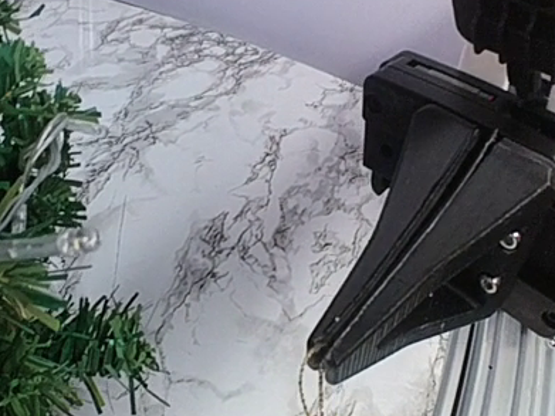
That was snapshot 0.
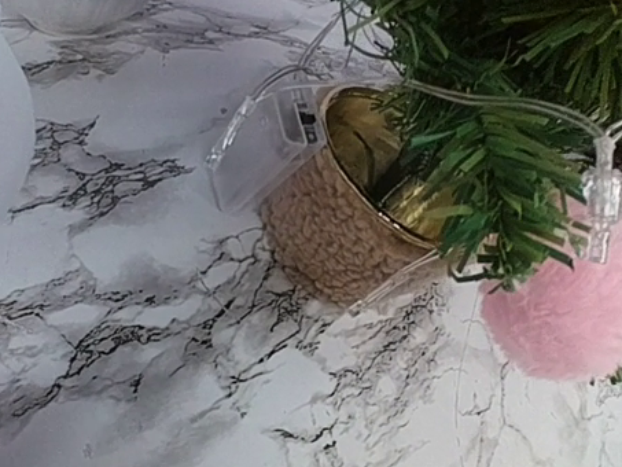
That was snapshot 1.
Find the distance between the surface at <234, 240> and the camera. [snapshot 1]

That's 219 millimetres.

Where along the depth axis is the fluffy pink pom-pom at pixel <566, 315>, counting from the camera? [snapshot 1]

Somewhere near 110 millimetres.

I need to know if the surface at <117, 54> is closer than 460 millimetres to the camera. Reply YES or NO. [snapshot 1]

YES

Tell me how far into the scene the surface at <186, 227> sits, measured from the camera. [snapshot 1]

210 millimetres.

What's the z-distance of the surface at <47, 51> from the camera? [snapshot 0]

Maybe 518 millimetres.

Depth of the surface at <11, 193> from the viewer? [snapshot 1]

Around 69 millimetres.

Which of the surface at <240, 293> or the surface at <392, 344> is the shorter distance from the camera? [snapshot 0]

It looks like the surface at <392, 344> is nearer.

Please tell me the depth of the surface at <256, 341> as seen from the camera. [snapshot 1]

It's roughly 195 millimetres from the lens.

